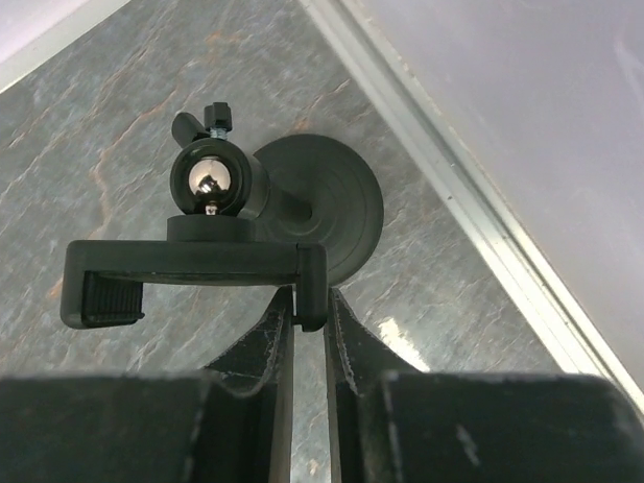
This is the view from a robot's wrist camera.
Seen from the camera, pixel x=397, y=17 lies at a depth of 11 inches.
Pixel x=285, y=105 lies at roughly 12 inches from the camera.
Pixel x=7, y=206 is at a depth of 13 inches.
Pixel x=568, y=165 lies at a distance from pixel x=397, y=17 of about 6 inches.
Pixel x=568, y=165 is at a depth of 9 inches.
The z-distance from the camera to pixel x=198, y=183 is 5 inches.
Pixel x=285, y=105 lies at a distance from pixel x=583, y=86 of about 8 inches.
